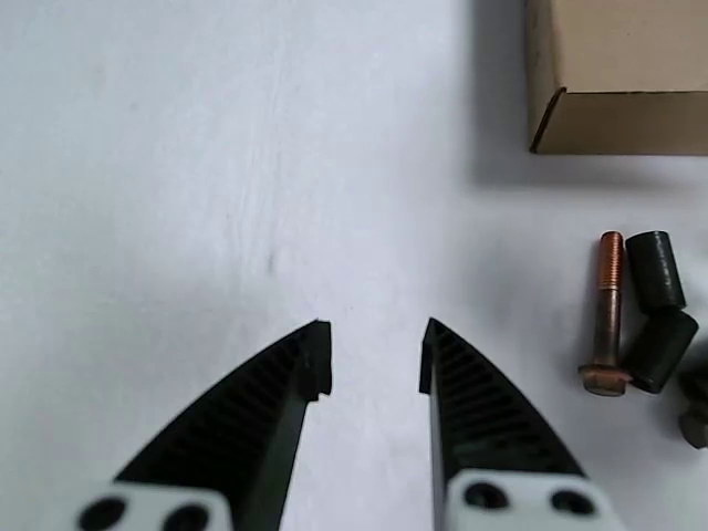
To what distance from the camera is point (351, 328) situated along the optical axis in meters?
0.24

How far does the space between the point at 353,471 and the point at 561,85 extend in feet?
0.62

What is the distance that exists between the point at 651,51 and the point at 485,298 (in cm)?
12.8

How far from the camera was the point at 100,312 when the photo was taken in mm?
257

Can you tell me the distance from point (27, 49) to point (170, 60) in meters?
0.10

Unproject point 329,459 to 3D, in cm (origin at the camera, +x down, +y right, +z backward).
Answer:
(8.6, -1.1, -22.1)

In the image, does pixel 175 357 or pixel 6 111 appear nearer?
pixel 175 357

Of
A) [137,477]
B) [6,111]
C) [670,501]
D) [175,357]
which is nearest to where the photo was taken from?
[137,477]

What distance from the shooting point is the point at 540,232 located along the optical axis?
0.806 ft

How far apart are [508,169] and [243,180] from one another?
141 millimetres

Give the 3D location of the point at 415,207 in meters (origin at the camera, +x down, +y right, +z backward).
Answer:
(-0.030, 0.031, -0.258)

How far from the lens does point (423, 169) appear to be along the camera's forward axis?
26.5cm

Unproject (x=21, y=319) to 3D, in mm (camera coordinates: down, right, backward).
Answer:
(28, -174, -261)

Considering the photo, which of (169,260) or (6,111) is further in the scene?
(6,111)

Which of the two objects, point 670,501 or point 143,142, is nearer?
point 670,501

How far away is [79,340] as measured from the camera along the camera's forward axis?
253 mm

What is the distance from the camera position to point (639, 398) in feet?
0.71

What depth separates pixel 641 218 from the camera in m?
0.24

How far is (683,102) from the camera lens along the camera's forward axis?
212 millimetres

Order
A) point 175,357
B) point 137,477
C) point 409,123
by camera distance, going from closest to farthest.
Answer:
point 137,477 → point 175,357 → point 409,123

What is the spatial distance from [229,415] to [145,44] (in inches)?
11.69

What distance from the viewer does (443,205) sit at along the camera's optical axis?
25.6 centimetres

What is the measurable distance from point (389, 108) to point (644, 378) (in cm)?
18.3
